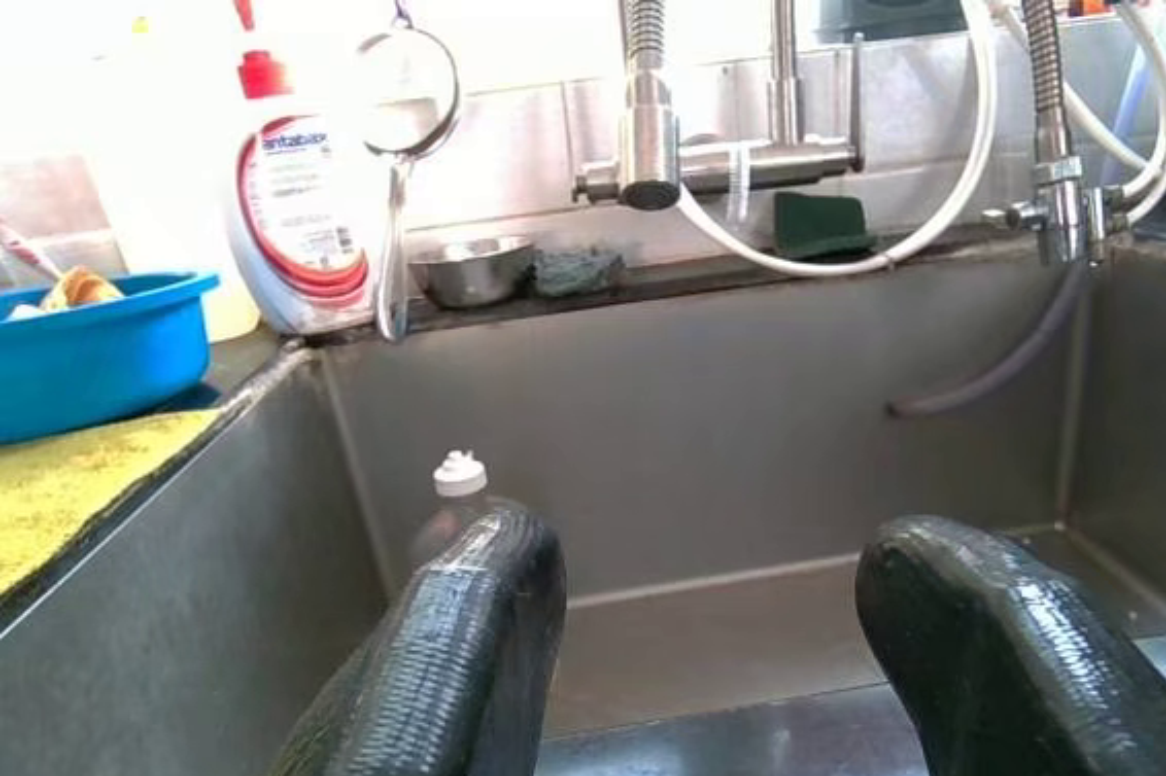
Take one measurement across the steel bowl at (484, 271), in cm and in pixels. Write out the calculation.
Real size ≈ 7.0 cm
Edges: (419, 282), (531, 264)
Size in pixels = √((531 − 419)² + (282 − 264)²) = 113 px
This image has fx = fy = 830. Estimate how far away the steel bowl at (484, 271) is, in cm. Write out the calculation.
Distance = focal length × real size / size in pixels = 830 × 7.0 / 113 = 51.4 cm
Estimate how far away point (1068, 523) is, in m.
0.607
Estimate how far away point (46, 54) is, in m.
0.473
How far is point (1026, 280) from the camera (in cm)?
54.9
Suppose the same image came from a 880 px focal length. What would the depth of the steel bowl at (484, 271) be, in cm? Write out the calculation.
Distance = focal length × real size / size in pixels = 880 × 7.0 / 113 = 54.5 cm
